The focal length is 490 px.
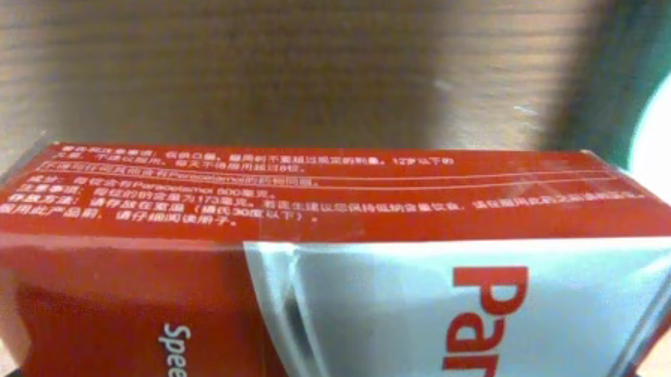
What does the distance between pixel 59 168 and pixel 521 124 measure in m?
0.110

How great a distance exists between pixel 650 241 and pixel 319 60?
0.081m

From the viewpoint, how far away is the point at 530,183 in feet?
0.216

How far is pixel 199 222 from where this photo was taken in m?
0.053

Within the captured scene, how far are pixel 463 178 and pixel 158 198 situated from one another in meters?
0.039

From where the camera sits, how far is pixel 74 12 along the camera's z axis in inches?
4.14

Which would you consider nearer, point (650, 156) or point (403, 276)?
point (403, 276)

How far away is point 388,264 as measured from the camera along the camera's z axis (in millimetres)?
52

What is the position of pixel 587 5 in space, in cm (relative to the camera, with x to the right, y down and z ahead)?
(6.1, -4.4, 12.0)

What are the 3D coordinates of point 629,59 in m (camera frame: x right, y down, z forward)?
(0.065, -0.029, 0.111)

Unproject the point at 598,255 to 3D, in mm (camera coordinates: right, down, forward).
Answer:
(28, 7, 54)

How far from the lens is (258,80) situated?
0.117 m

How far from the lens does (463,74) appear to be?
0.123 meters

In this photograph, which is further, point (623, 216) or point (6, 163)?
point (6, 163)

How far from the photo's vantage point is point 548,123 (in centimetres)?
13.1

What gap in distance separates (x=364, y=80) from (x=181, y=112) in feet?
0.150

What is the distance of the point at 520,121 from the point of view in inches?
5.10

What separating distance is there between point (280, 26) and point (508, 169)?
67 millimetres

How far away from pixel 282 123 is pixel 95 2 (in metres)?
0.051

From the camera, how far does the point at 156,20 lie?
0.108 metres

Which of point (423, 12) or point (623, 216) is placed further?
point (423, 12)
